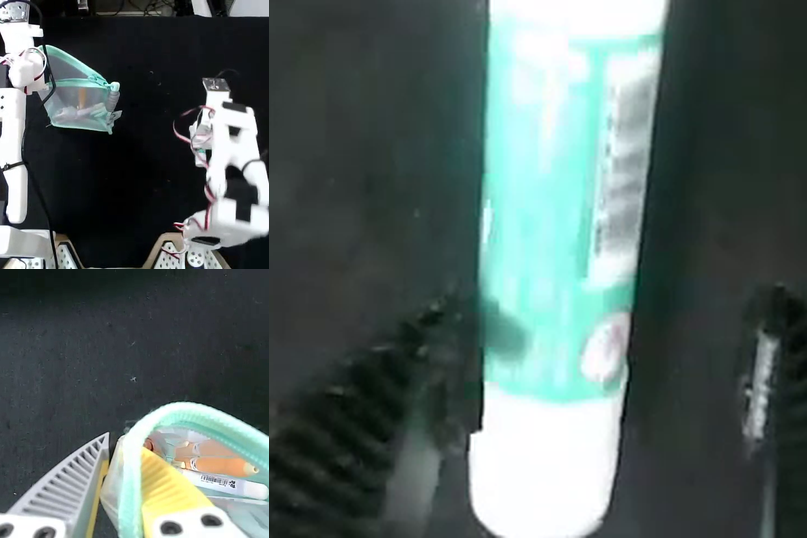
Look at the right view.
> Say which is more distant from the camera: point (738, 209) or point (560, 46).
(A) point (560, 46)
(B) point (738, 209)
(B) point (738, 209)
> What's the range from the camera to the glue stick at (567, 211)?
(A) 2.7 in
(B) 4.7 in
(B) 4.7 in
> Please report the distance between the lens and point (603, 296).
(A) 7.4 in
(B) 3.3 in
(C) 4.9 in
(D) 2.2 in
(C) 4.9 in
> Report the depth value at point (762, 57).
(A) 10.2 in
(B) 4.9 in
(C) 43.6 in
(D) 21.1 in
(B) 4.9 in
